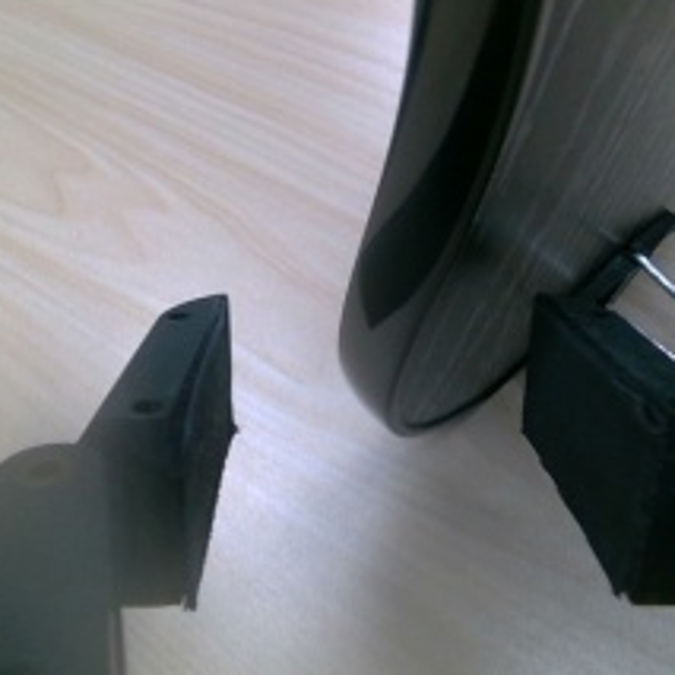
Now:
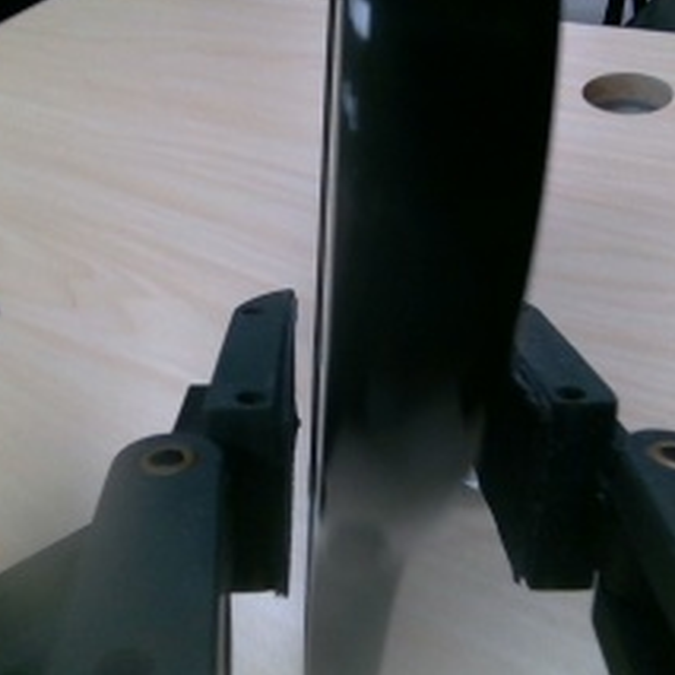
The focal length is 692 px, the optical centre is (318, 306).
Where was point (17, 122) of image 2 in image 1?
out of view
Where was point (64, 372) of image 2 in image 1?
[36, 306]
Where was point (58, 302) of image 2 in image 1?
[39, 203]
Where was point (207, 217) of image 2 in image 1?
[252, 106]
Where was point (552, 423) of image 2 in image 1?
on the gripper
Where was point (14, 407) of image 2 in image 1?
out of view
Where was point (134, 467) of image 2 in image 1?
on the gripper
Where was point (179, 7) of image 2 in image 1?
out of view
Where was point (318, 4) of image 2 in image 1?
out of view
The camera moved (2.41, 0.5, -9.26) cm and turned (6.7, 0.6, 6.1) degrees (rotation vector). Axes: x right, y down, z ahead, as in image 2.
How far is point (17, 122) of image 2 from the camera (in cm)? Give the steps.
In image 1: out of view, so can't triangulate
Depth by eye ≈ 48.0 cm
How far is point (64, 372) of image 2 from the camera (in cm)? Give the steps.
In image 1: (36, 306)
Lens distortion: small
Corrected for the turn = (36, 306) rotated by (-6.7, -0.6, -6.1) degrees = (31, 418)
Parallax in y = 418 - 372 = 46 px
Pixels from centre = 418 - 306 = 112 px
Depth = (focal length × move down - pixels from centre × move ahead) / parallax = (692 × 0.5 - 112 × (-9.26)) / 46 = (346 - (-1037.12)) / 46 = 1383.12 / 46 = 30.1 cm
